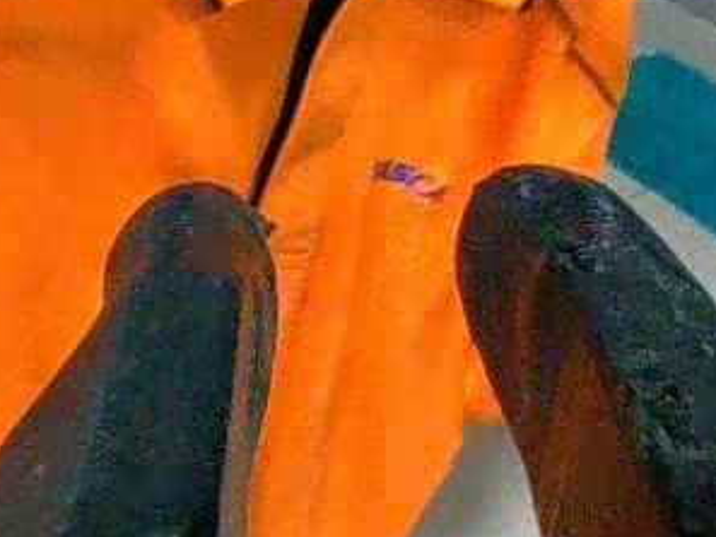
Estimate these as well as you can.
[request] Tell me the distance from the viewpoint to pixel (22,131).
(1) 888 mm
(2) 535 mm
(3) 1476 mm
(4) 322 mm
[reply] (4) 322 mm
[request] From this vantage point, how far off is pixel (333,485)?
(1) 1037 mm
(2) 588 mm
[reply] (2) 588 mm
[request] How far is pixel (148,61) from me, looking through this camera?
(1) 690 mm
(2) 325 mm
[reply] (2) 325 mm
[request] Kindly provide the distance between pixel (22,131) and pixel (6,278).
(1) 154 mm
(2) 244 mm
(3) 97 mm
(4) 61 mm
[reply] (4) 61 mm
